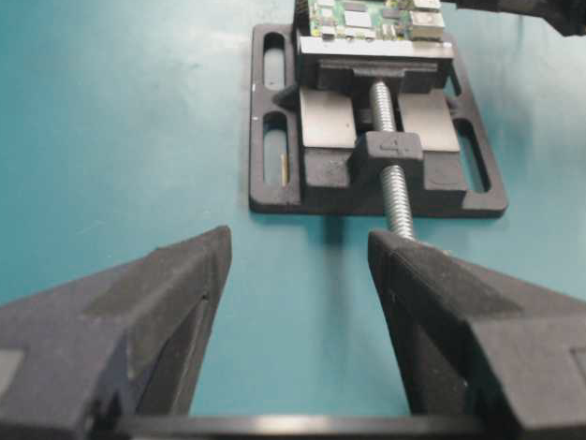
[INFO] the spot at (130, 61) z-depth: 452 millimeters
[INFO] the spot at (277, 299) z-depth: 331 millimeters
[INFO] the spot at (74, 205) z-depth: 360 millimeters
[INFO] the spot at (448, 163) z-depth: 370 millimeters
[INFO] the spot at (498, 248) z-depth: 366 millimeters
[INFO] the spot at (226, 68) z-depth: 456 millimeters
